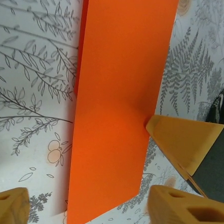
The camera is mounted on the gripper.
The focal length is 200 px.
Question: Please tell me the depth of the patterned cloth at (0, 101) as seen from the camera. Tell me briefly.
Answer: Maybe 10.2 centimetres.

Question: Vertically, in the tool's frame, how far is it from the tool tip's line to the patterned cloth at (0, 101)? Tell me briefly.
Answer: 3.7 centimetres up relative to the gripper axis.

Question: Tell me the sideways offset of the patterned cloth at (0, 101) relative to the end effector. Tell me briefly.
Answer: Looks like 4.5 centimetres left.

